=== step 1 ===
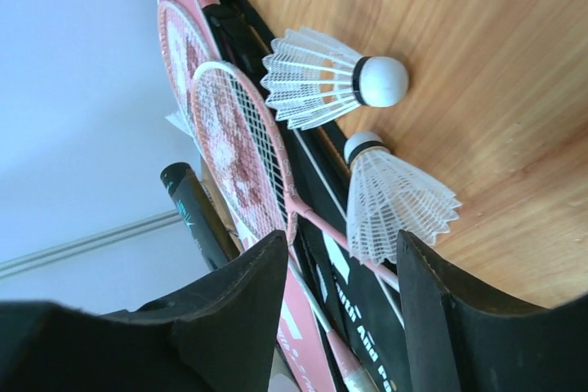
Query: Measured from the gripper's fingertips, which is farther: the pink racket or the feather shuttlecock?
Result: pink racket
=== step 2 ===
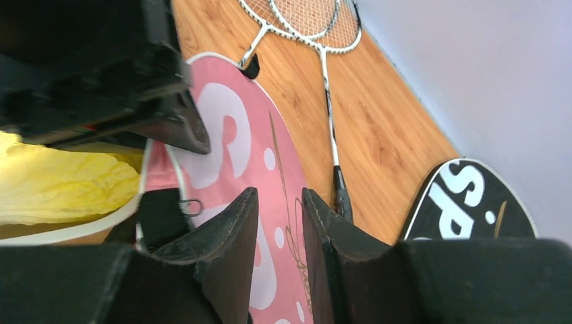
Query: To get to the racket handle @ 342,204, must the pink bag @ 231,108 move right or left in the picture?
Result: right
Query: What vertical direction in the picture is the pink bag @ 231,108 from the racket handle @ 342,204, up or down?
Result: up
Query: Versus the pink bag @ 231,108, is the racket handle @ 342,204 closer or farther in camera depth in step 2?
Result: farther
